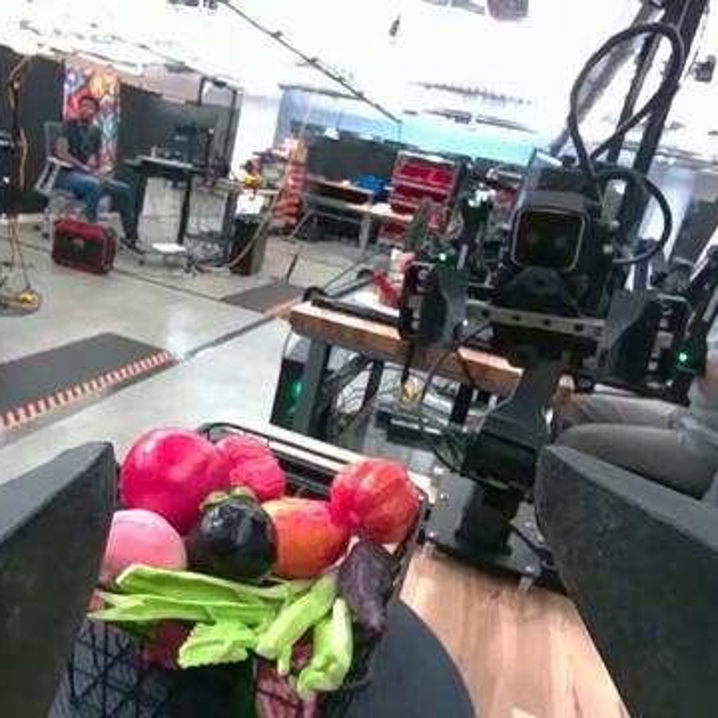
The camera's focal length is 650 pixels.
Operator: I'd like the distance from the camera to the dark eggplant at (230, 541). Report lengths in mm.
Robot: 424
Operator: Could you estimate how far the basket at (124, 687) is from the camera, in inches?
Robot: 18.3
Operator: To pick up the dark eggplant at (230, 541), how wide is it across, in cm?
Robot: 5.8
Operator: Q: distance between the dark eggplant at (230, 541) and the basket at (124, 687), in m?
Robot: 0.149
